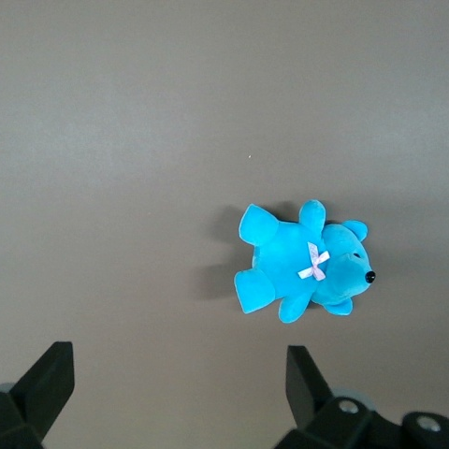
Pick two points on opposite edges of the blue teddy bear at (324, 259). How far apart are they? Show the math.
Physical span ~ 16.0 cm
Edge pixels: (251, 265), (368, 256)
Span in the image = sqrt((368 - 251)**2 + (265 - 256)**2) = 117 px
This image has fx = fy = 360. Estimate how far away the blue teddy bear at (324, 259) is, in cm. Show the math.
Depth = focal length * physical span / span in the image = 360 * 16.0 / 117 = 49.2 cm
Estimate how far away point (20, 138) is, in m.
0.54
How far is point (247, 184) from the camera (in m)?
0.53
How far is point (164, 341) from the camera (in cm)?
58.4
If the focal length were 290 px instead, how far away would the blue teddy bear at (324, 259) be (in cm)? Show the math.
Depth = focal length * physical span / span in the image = 290 * 16.0 / 117 = 39.7 cm
